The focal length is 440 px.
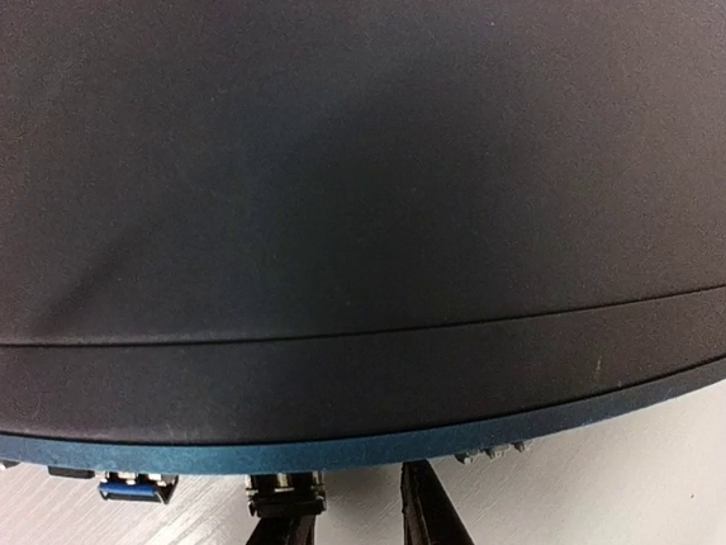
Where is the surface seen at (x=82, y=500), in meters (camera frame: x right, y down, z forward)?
(-0.075, 0.062, 0.090)

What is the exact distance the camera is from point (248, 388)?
6.3 centimetres

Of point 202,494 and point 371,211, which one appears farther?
point 202,494

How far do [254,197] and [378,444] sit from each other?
0.145 feet

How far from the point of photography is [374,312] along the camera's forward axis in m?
0.067

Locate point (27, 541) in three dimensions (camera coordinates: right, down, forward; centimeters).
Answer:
(-9.8, 8.0, 8.4)

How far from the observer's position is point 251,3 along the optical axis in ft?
0.261

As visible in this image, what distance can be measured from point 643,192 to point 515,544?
9.6cm

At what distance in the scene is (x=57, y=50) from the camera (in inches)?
2.86

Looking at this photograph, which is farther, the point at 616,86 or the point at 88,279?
the point at 616,86

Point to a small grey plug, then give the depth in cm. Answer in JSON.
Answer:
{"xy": [286, 494], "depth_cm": 6.8}

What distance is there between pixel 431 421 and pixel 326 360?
19 mm

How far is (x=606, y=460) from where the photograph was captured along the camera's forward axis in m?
0.108

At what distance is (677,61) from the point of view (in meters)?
0.092

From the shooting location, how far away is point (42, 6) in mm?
75

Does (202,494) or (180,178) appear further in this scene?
(202,494)

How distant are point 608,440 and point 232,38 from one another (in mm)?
143

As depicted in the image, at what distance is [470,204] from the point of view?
0.073 metres
